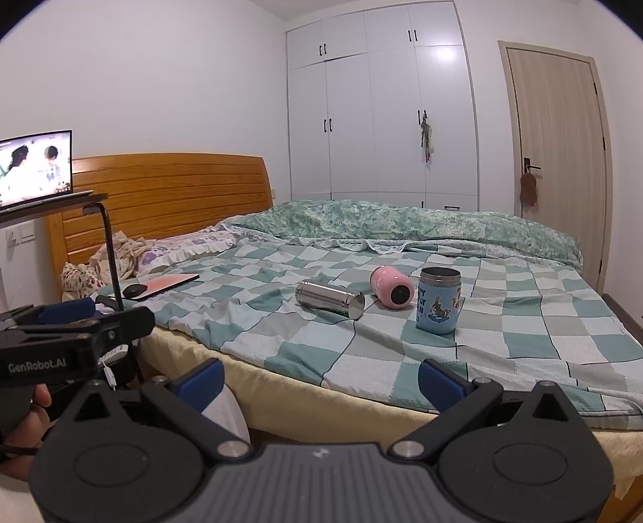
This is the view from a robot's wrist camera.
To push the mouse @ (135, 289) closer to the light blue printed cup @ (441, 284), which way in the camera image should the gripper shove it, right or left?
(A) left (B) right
(B)

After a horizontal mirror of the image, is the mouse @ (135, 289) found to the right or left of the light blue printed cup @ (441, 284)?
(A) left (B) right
(B)

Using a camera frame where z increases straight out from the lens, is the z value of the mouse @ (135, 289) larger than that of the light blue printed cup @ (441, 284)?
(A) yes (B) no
(A)

